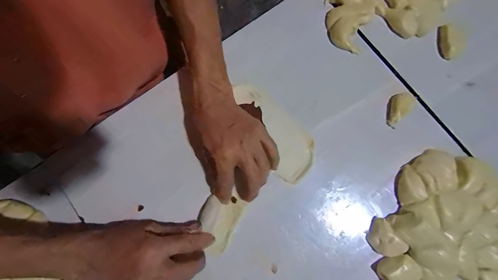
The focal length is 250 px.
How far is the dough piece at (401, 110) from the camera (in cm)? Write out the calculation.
Endpoints: (413, 96), (386, 124)
Actual size ≈ 5.8 cm
Size in the image = sqrt((413 - 386)^2 + (124 - 96)^2) = 39 px
Distance = focal length * actual size / size in the image = 250 * 5.8 / 39 = 37.2 cm
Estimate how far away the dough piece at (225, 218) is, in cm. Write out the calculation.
Endpoints: (235, 189), (204, 252)
Actual size ≈ 9.5 cm
Size in the image = sqrt((235 - 204)^2 + (252 - 189)^2) = 70 px
Distance = focal length * actual size / size in the image = 250 * 9.5 / 70 = 33.9 cm
